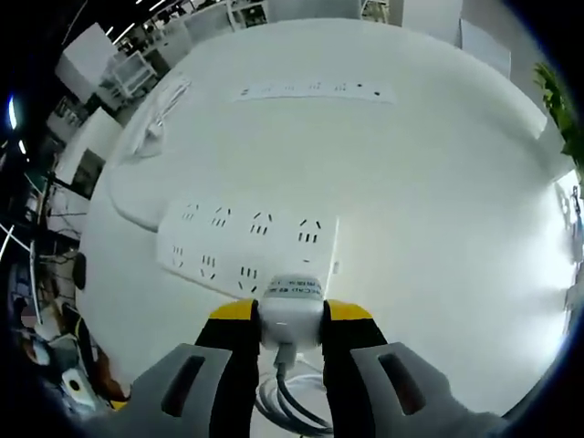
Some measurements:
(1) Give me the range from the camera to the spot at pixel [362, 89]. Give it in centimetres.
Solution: It's 24.6 cm away.
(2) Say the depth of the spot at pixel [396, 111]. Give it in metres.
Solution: Depth: 0.224 m.
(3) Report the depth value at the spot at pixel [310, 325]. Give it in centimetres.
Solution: Roughly 9.0 cm.
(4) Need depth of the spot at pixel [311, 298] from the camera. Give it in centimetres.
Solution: That's 9.5 cm.
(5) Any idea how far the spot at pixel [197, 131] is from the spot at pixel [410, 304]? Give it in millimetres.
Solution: That's roughly 389 mm.
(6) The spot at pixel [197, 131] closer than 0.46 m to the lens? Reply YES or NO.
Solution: YES
